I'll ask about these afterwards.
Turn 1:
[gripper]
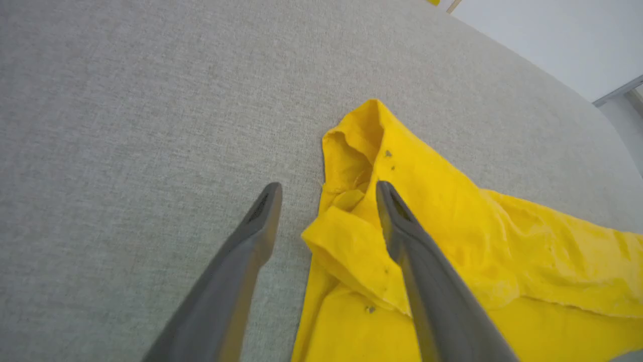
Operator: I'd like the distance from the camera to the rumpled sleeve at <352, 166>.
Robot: approximately 16.3 centimeters
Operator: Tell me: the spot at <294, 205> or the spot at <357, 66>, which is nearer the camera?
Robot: the spot at <294, 205>
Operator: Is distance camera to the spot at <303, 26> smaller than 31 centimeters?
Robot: yes
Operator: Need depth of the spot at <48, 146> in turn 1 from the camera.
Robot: approximately 11.5 centimeters
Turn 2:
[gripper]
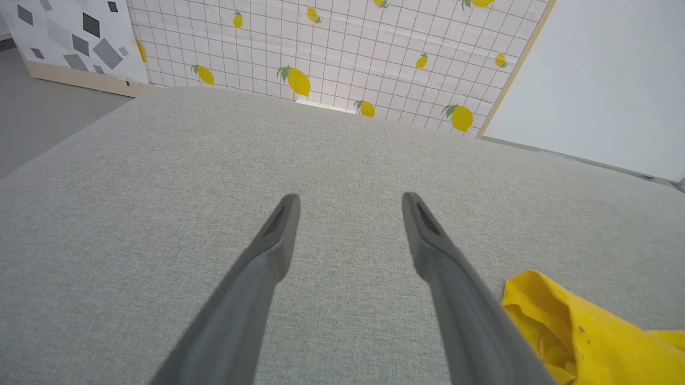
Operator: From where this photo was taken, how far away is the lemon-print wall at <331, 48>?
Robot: approximately 82.0 centimeters
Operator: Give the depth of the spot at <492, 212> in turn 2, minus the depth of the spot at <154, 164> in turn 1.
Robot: 15.3 centimeters
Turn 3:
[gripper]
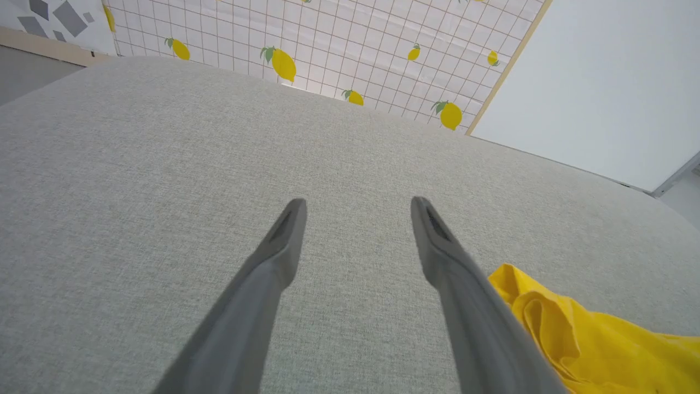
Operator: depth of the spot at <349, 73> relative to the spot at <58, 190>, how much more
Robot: approximately 67.5 centimeters
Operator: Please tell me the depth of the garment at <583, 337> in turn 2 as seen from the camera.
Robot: approximately 15.7 centimeters
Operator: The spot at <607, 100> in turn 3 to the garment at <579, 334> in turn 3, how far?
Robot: approximately 129.8 centimeters
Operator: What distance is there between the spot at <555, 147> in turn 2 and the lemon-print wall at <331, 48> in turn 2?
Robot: approximately 107.4 centimeters
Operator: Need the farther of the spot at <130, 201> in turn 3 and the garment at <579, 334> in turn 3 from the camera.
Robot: the spot at <130, 201> in turn 3
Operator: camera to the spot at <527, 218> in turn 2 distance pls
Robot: approximately 28.7 centimeters
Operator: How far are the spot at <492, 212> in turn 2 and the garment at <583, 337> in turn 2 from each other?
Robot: approximately 14.4 centimeters
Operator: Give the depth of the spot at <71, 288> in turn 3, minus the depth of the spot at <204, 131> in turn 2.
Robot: -17.9 centimeters
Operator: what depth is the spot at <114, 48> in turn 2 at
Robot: approximately 89.0 centimeters
